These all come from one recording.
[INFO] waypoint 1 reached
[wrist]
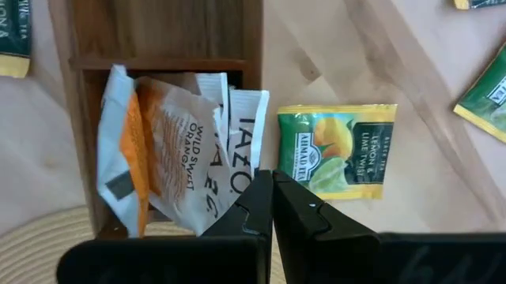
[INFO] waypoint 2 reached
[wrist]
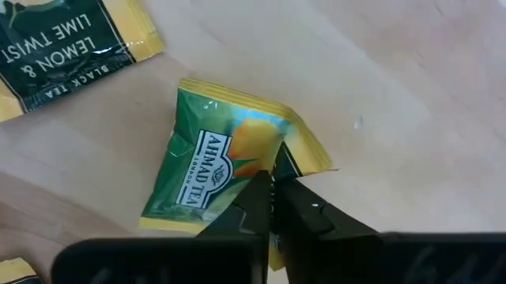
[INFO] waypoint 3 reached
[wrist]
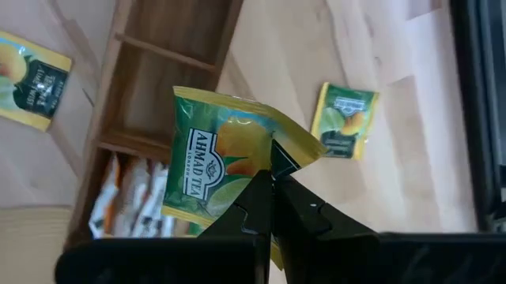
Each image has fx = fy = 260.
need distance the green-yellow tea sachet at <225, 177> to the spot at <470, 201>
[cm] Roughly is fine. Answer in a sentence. The distance separating the green-yellow tea sachet at <225, 177> and the spot at <470, 201> is roughly 38 cm.
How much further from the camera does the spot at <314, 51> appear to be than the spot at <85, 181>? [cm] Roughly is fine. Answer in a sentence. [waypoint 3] With the spot at <85, 181> set to zero depth, the spot at <314, 51> sits at 6 cm.
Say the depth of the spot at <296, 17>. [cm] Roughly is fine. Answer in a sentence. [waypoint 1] From the lens, the spot at <296, 17> is about 14 cm away.
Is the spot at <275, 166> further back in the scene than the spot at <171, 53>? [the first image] yes
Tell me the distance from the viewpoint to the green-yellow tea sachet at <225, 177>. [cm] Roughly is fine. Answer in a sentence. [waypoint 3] The z-distance from the camera to the green-yellow tea sachet at <225, 177> is 11 cm.
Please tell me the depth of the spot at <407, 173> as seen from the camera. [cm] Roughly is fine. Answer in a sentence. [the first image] As far as I can tell, the spot at <407, 173> is 18 cm from the camera.
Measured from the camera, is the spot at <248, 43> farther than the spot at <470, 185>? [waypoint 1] no
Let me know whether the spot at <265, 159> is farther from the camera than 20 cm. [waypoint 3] no
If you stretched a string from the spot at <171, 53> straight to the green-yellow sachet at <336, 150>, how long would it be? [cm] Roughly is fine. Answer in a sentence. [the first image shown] The actual distance between the spot at <171, 53> and the green-yellow sachet at <336, 150> is close to 11 cm.
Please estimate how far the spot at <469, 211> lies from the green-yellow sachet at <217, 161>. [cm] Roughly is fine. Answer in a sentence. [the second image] In the real scene, the spot at <469, 211> and the green-yellow sachet at <217, 161> are separated by 13 cm, point to point.
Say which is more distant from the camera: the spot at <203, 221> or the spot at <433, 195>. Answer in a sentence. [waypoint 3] Between the spot at <203, 221> and the spot at <433, 195>, the one lying at greater depth is the spot at <433, 195>.
